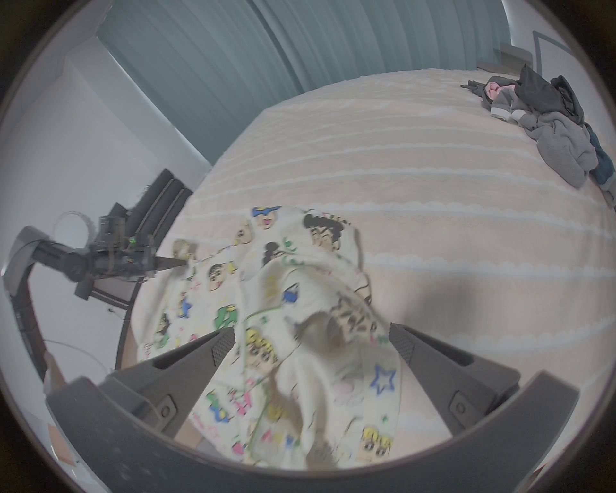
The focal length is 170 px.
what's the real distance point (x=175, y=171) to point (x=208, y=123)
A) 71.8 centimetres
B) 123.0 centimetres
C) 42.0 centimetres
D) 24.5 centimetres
A)
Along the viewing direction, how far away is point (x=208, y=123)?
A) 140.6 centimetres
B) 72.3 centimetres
A)
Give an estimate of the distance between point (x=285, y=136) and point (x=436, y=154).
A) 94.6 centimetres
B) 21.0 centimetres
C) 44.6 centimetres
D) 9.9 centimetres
C)
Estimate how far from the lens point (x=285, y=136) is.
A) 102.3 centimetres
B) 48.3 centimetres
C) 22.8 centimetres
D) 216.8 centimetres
B)
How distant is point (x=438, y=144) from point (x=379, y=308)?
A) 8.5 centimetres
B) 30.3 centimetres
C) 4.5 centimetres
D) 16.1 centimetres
B)
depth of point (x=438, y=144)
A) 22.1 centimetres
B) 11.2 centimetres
A)
